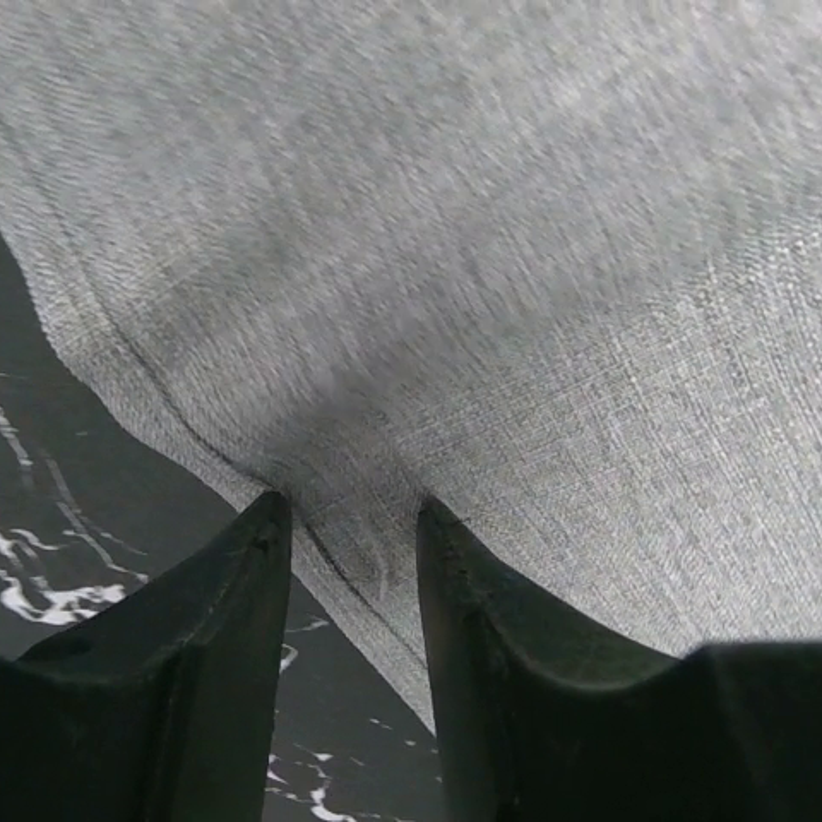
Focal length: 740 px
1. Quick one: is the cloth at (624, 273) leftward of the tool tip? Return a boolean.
False
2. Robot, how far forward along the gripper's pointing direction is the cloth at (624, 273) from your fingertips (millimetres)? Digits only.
13
